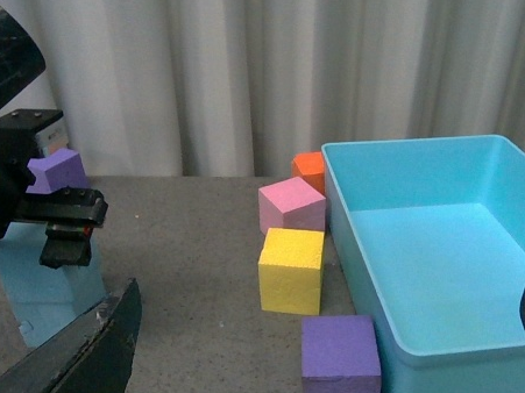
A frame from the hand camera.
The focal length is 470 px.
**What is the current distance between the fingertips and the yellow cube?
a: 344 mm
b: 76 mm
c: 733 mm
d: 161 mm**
a: 344 mm

